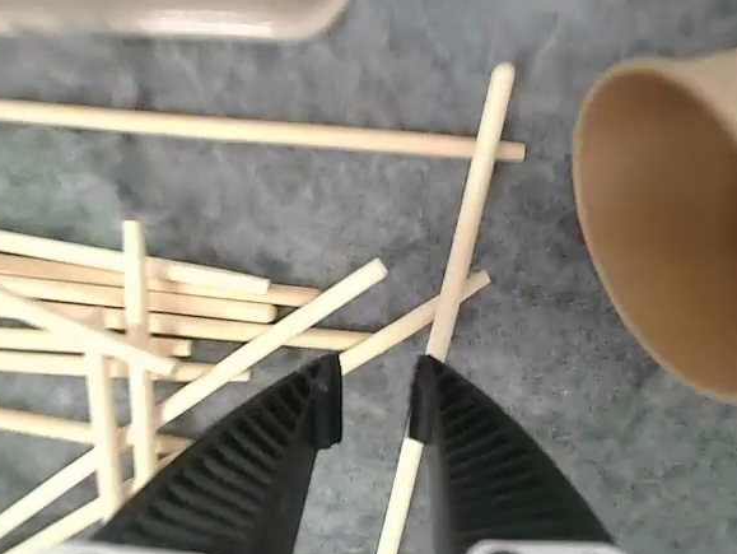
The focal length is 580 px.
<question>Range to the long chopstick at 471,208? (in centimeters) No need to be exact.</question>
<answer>16 centimeters.</answer>
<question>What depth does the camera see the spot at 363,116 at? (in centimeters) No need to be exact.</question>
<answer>16 centimeters.</answer>
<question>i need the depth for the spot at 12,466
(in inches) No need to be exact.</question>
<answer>7 inches.</answer>
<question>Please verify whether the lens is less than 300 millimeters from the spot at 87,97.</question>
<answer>Yes.</answer>
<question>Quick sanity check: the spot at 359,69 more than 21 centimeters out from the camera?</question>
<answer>No.</answer>
